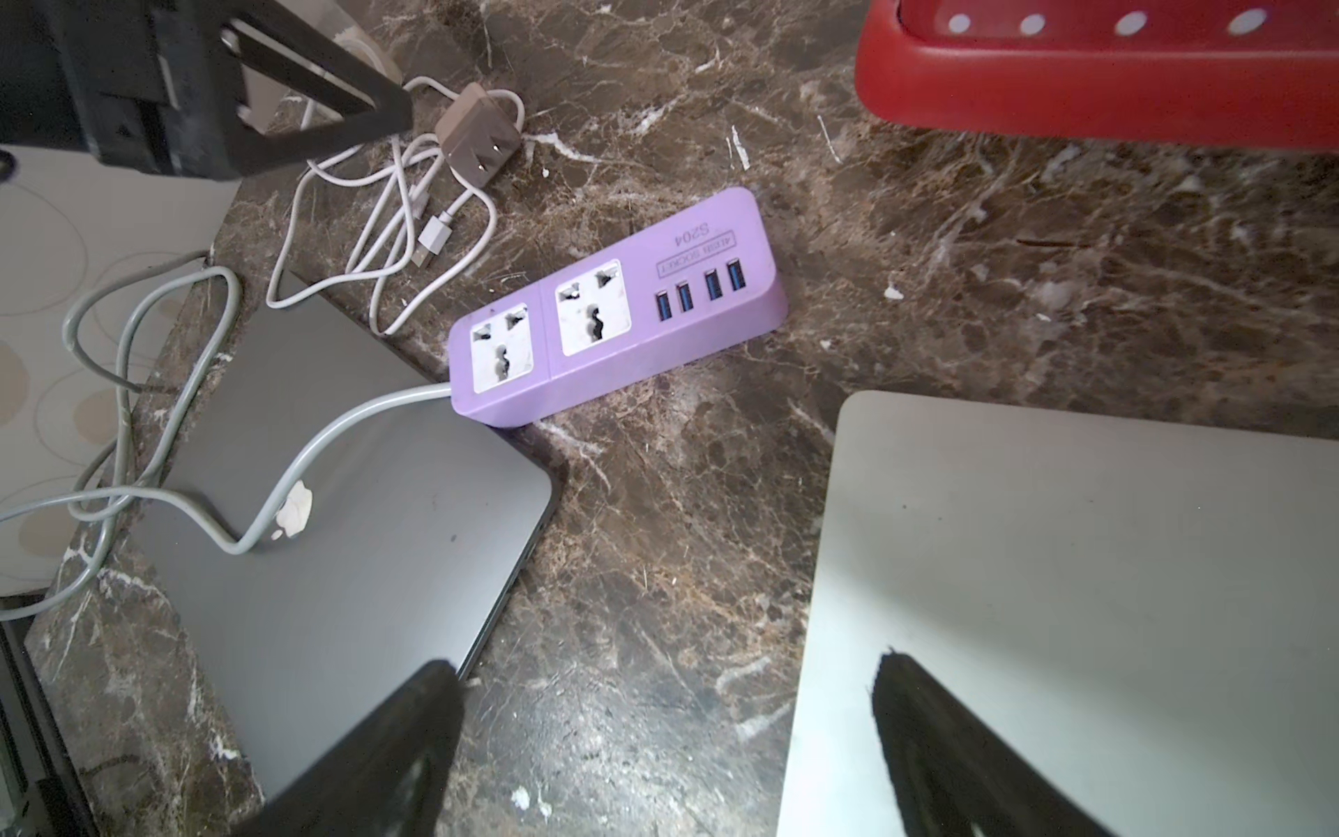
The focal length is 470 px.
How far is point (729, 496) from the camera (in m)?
0.20
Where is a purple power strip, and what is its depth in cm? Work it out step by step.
Pixel: (565, 341)
Endpoints: (450, 376), (771, 251)
Size in pixels = √((771 - 450)² + (376 - 251)²) = 344 px
Physical size ≈ 15.9 cm
Depth = focal length × physical size / size in pixels = 470 × 15.9 / 344 = 21.7 cm
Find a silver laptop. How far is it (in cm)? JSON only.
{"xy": [314, 620], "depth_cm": 25.4}
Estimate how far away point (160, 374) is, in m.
0.41
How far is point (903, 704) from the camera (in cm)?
8.5
